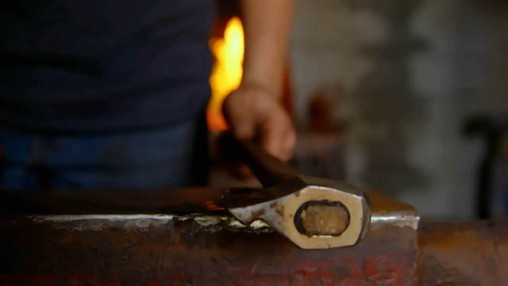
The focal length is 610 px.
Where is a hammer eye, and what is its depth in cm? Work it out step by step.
Position in the image: (322, 218)
Edges: (294, 219), (349, 217)
Apparent size = sqrt((349 - 294)**2 + (219 - 217)**2) = 55 px
Real size ~ 3.4 cm
Distance from the camera = focal length * real size / apparent size = 610 * 3.4 / 55 = 37.7 cm
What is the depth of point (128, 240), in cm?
41.5
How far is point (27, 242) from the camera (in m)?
0.41
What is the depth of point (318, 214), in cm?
37.3
